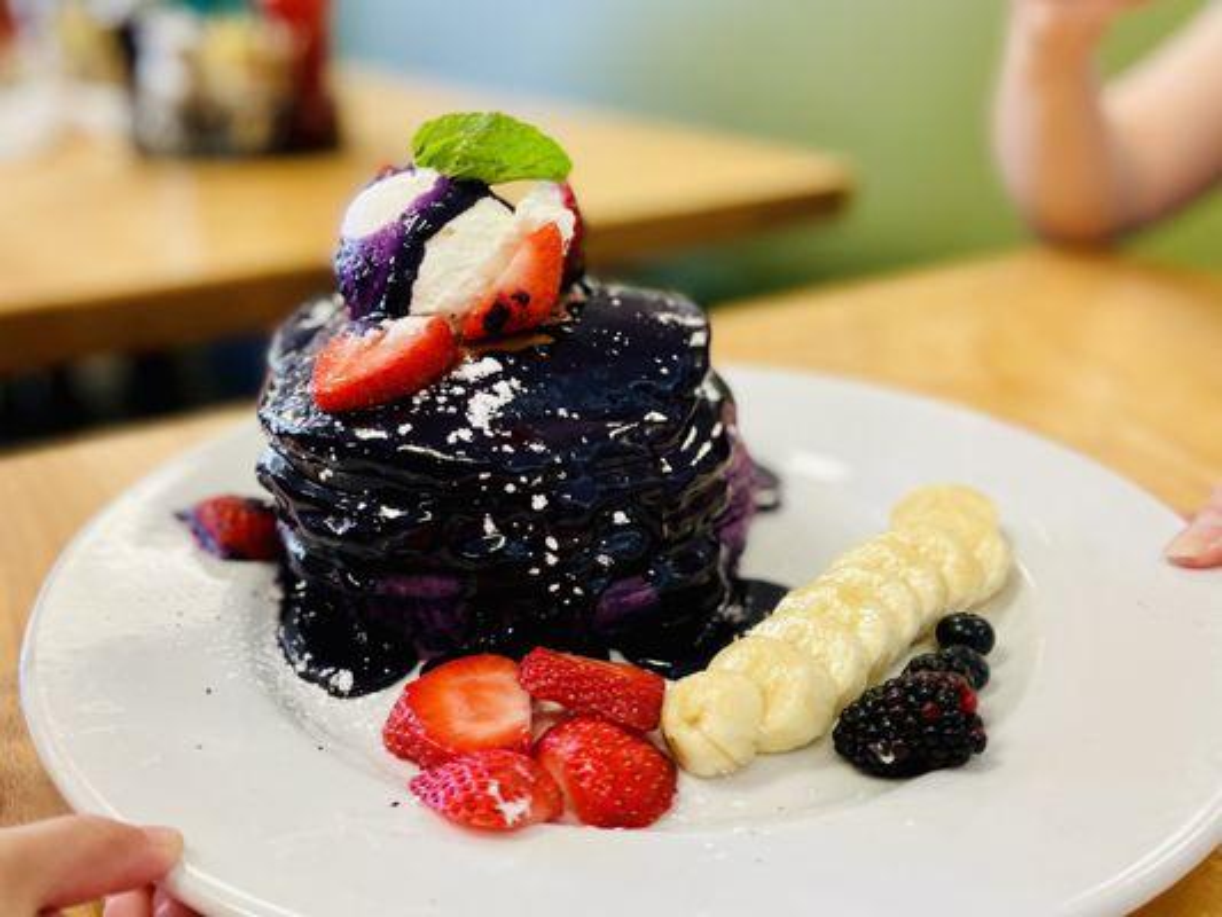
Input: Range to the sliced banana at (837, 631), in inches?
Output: Depth: 19.1 in.
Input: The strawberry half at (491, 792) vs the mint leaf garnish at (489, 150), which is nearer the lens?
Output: The closer one is the strawberry half.
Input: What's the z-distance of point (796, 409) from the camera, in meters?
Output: Roughly 0.623 m.
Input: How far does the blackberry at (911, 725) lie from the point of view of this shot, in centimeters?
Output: 44.8 cm, roughly.
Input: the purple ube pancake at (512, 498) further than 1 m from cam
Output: no
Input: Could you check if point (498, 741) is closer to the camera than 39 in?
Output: yes
